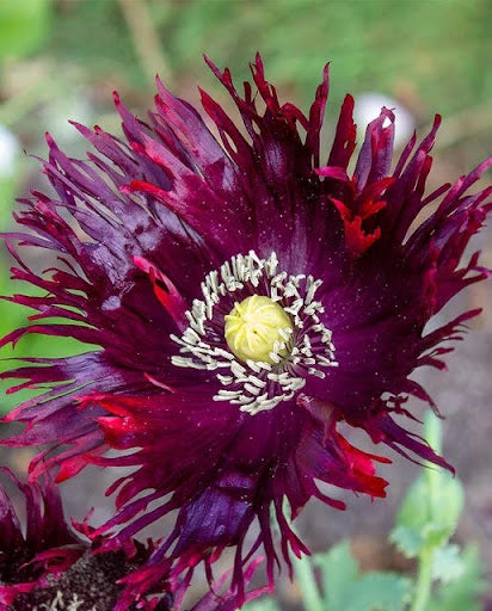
The depth of the yellow seed pod seen at (257, 328) is 30.0 centimeters.
Along the camera's viewing axis, the surface at (324, 257) is 30.7 centimeters out.
Relative to the camera, the surface at (129, 136) sits at a depth of 28.7 centimeters.
The depth of the flower center seen at (256, 333) is 30.0 centimeters.
The straight-line distance between the surface at (324, 257) and the flower center seen at (256, 333) is 2.1 centimeters.
The camera is separated from the surface at (174, 189) by 29.4 centimeters.
